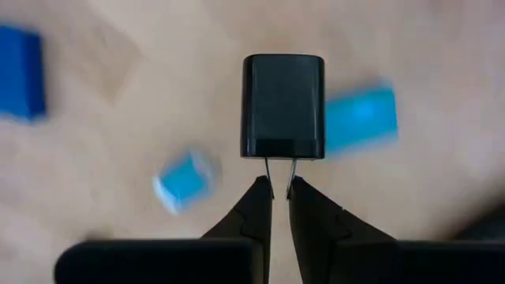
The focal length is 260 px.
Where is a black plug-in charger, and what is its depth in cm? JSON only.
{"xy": [282, 84], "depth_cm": 9.0}
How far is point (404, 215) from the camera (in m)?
0.217
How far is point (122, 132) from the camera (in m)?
0.193
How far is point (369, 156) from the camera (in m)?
0.196
